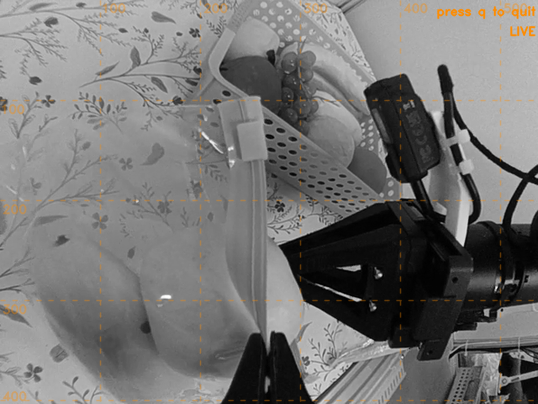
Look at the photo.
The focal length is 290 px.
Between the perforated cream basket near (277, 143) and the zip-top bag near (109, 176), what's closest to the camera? Looking at the perforated cream basket near (277, 143) and the zip-top bag near (109, 176), what sits nearer the lens is the zip-top bag.
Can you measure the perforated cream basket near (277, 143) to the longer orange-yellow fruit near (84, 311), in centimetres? The longer orange-yellow fruit near (84, 311) lies at a distance from the perforated cream basket near (277, 143) of about 21.3 cm.
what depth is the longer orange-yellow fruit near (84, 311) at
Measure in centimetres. The longer orange-yellow fruit near (84, 311) sits 12.5 cm from the camera.
